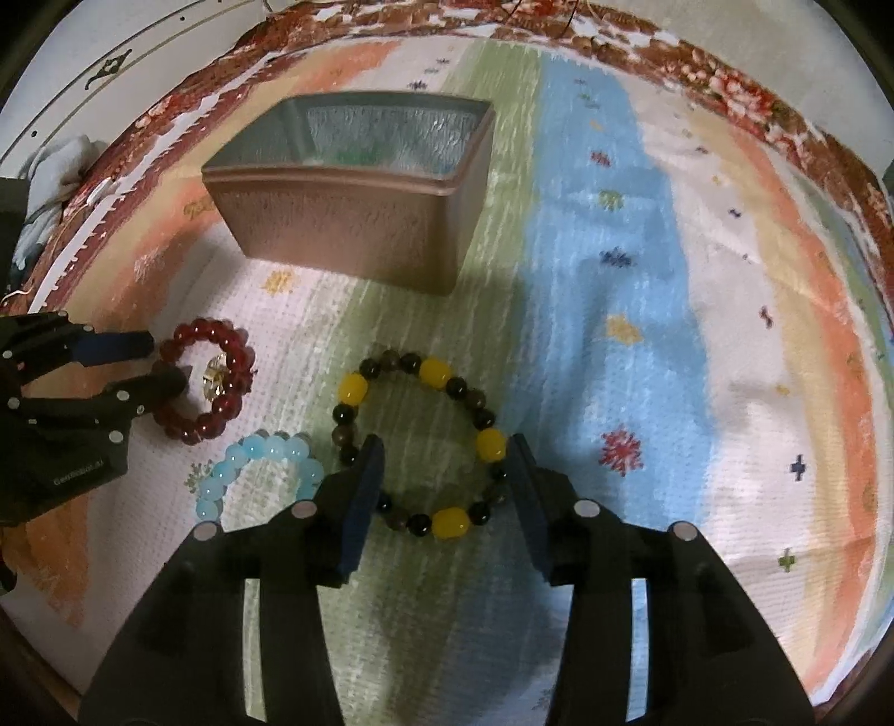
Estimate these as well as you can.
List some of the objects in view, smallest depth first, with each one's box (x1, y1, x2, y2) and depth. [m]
1. brown rectangular box: [202, 92, 495, 294], 0.117 m
2. black and yellow bracelet: [332, 350, 507, 539], 0.122 m
3. light blue bead bracelet: [196, 432, 325, 523], 0.126 m
4. red bead bracelet: [153, 318, 255, 446], 0.142 m

